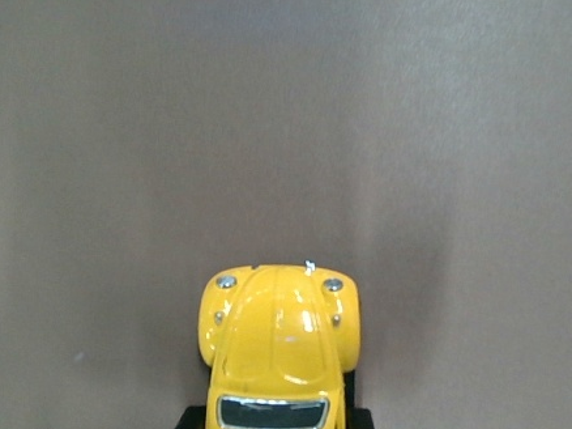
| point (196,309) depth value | 162 mm |
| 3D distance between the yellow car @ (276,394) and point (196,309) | 48 mm |
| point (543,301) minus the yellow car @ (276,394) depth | 29 mm |
